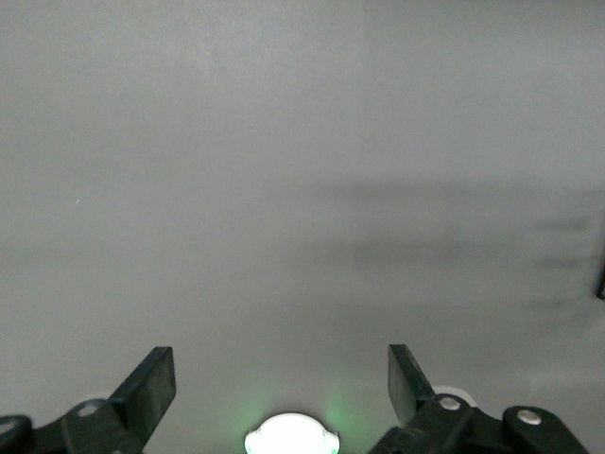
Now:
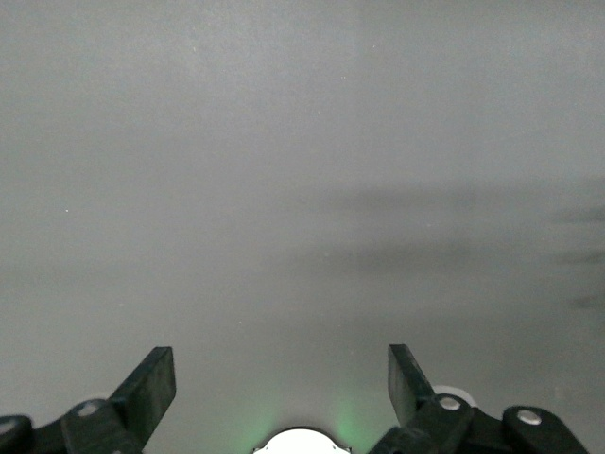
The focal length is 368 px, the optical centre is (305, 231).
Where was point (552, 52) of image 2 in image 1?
[542, 72]
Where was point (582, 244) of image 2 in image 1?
[562, 250]
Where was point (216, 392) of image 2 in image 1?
[215, 378]
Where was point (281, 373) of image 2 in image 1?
[277, 361]
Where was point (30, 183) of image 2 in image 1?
[42, 174]
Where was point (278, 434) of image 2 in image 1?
[270, 418]
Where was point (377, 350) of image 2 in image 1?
[368, 342]
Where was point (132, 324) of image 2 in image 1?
[136, 312]
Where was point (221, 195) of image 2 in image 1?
[227, 192]
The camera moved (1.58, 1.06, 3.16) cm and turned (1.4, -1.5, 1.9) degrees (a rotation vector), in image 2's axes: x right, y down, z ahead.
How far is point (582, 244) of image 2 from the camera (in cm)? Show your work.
In image 1: (562, 250)
Lens distortion: small
Without the rotation = (562, 250) rotated by (-1.4, 1.5, -1.9) degrees = (578, 251)
Shift in y = 251 - 244 = 7 px, too small to triangulate
Depth by eye: about 54.3 cm
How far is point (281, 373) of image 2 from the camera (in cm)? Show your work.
In image 1: (277, 361)
Lens distortion: small
Without the rotation = (277, 361) rotated by (-1.4, 1.5, -1.9) degrees = (291, 372)
Shift in x = 291 - 281 = 10 px
Pixels from centre = 291 - 305 = -14 px
Depth = (focal length * move right - pixels from centre * move ahead) / shift = (368 * 1.58 - (-14) * 3.16) / 10 = (581.44 - (-44.24)) / 10 = 625.68 / 10 = 62.6 cm
